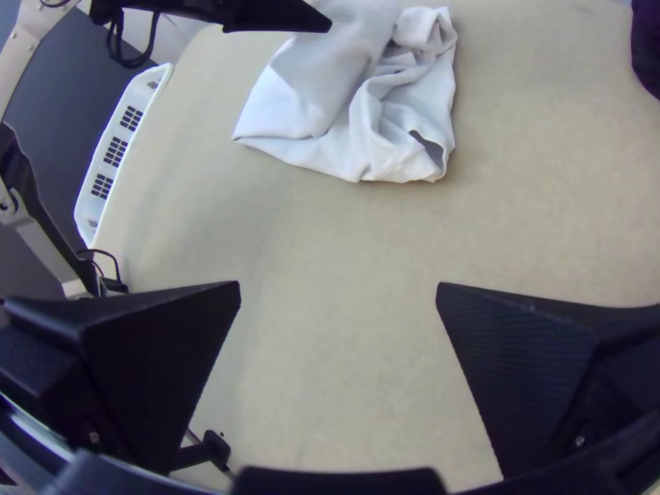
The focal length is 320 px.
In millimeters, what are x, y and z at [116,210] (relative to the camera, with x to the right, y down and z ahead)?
(-514, -73, 629)

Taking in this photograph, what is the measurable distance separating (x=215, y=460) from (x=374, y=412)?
0.24 m

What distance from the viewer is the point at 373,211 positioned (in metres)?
0.31

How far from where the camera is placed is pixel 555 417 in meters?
0.05

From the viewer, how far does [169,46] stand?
108.9cm

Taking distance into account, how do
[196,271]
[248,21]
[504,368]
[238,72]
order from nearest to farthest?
[504,368] → [248,21] → [196,271] → [238,72]

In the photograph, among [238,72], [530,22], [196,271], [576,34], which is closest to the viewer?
[576,34]

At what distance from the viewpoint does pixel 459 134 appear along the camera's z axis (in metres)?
0.28

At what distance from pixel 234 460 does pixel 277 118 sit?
1.465 ft

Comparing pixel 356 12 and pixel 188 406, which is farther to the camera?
pixel 356 12

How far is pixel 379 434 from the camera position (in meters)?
0.26

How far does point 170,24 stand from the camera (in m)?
0.88

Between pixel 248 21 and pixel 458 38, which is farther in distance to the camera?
pixel 458 38

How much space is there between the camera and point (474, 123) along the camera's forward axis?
0.27 metres

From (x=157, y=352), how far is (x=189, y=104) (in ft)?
2.10

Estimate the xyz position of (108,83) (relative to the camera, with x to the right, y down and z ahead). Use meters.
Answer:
(-1.175, -0.803, 1.172)

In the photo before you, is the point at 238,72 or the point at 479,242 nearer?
the point at 479,242

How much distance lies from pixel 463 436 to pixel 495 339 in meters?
0.23

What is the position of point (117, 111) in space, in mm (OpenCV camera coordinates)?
(-777, -462, 868)

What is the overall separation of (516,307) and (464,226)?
218 mm

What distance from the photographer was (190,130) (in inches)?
20.68

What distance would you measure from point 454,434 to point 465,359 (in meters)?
0.21

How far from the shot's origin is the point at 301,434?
0.30 metres
